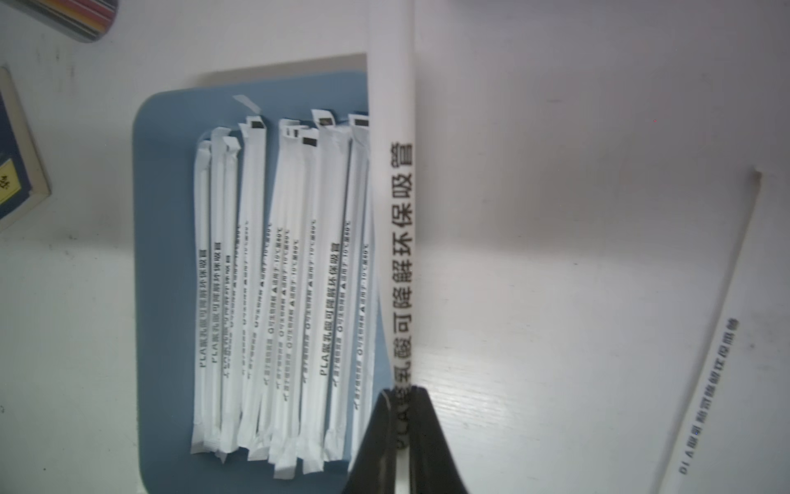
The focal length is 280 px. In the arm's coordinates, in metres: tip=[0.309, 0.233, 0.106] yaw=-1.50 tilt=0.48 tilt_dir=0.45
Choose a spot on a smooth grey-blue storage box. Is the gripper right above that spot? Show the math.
Smooth grey-blue storage box: pixel (177, 115)
Where the gripper would land: (396, 404)
Error right in the image ≈ -0.179 m
Error up in the image ≈ 0.136 m
Image right, in the arm's axes = (cos(yaw), sin(yaw)) = (cos(-1.50), sin(-1.50)) = (0.071, -0.997)
Image up, in the arm's axes = (-sin(yaw), cos(yaw)) = (0.997, 0.071)
Move = error right × image right + error up × image up = -0.179 × (0.071, -0.997) + 0.136 × (0.997, 0.071) = (0.123, 0.188) m
Target = tip + move = (0.309, 0.233) + (0.123, 0.188) = (0.432, 0.421) m
Length of the move = √(0.123² + 0.188²) = 0.225 m
Lined up (within 0.02 m)? 0.225 ≥ 0.02, so no
